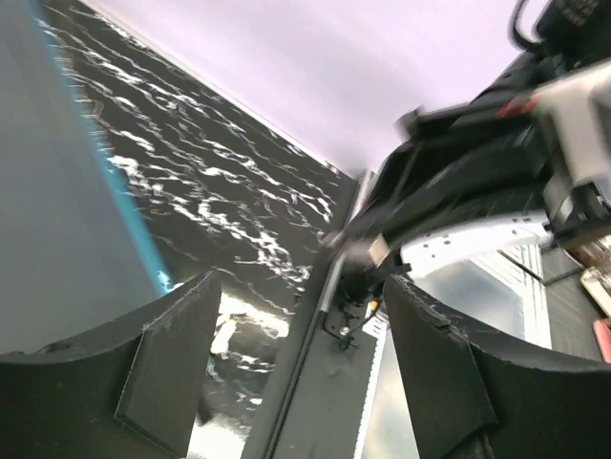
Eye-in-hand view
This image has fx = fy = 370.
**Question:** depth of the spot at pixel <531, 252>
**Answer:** 1041 millimetres.

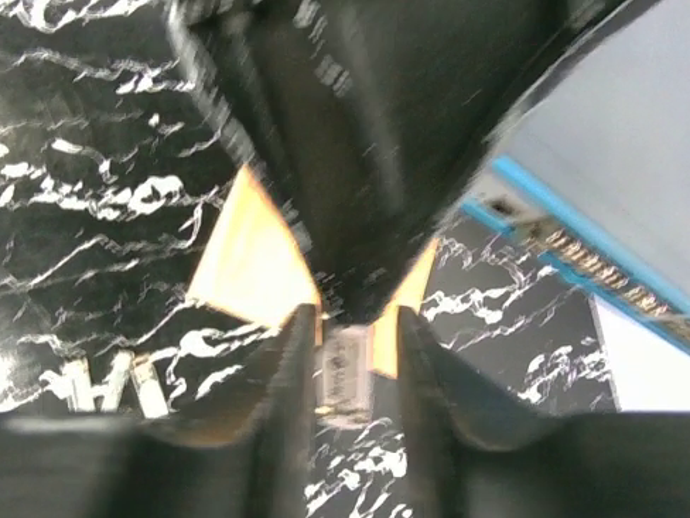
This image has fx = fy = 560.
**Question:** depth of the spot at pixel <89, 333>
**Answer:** 425 millimetres.

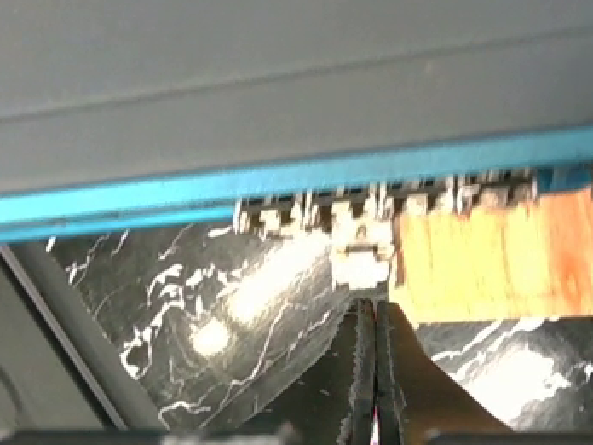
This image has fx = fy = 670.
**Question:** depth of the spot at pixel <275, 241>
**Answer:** 479 millimetres.

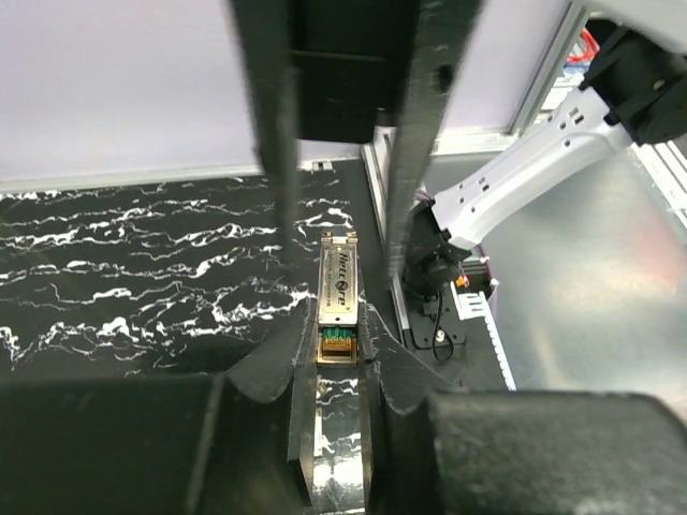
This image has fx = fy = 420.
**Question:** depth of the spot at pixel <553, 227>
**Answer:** 677 millimetres.

